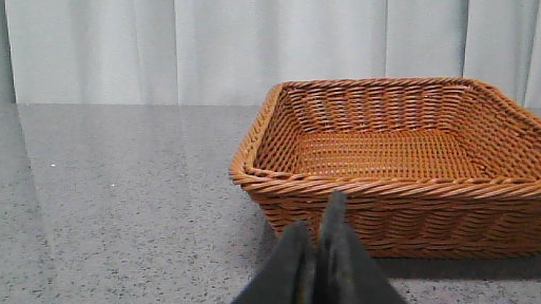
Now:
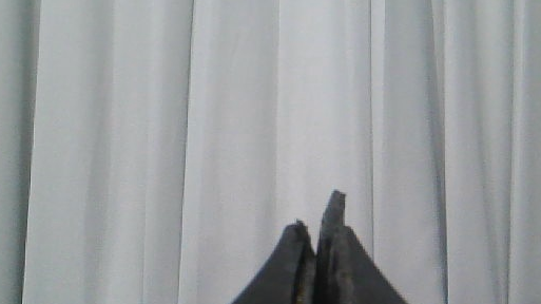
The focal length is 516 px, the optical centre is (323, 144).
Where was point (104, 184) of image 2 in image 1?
out of view
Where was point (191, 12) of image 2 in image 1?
out of view
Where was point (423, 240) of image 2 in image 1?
[442, 1]
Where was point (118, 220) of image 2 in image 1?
out of view
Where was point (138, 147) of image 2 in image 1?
out of view
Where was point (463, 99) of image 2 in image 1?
out of view
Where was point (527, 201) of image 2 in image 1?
out of view
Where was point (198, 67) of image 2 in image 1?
out of view
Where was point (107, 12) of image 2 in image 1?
out of view
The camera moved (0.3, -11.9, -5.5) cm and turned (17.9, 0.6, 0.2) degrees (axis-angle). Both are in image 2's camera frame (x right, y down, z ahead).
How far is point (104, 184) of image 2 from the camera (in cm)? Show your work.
Match in image 1: out of view, so can't triangulate
Estimated depth ~ 84.7 cm
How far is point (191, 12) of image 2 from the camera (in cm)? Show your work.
Match in image 1: out of view, so can't triangulate
Estimated depth ~ 83.5 cm
